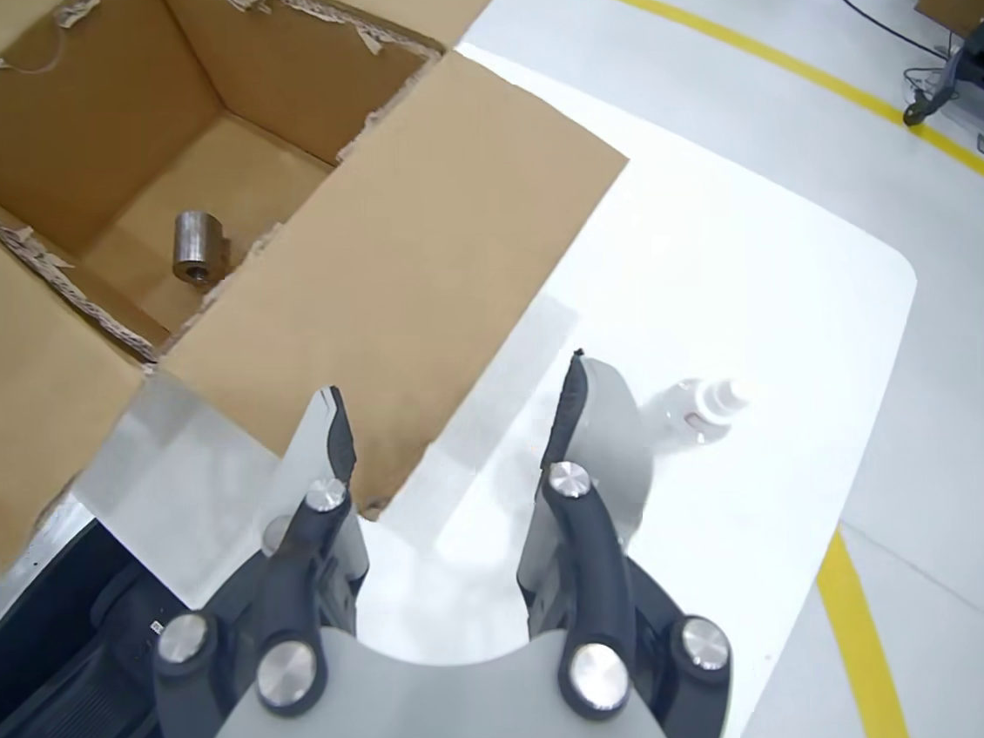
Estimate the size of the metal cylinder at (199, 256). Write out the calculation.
True size ≈ 6.4 cm
Endpoints: (198, 286), (202, 211)
Size in pixels = sqrt((202 - 198)^2 + (286 - 211)^2) = 75 px
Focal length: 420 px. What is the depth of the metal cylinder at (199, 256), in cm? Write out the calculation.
Distance from the camera = focal length * true size / size in pixels = 420 * 6.4 / 75 = 35.8 cm
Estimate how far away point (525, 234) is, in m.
0.197
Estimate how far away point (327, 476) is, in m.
0.097
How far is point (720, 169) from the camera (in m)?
0.387
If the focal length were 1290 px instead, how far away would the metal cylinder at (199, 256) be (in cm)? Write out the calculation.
Distance from the camera = focal length * true size / size in pixels = 1290 * 6.4 / 75 = 110.1 cm
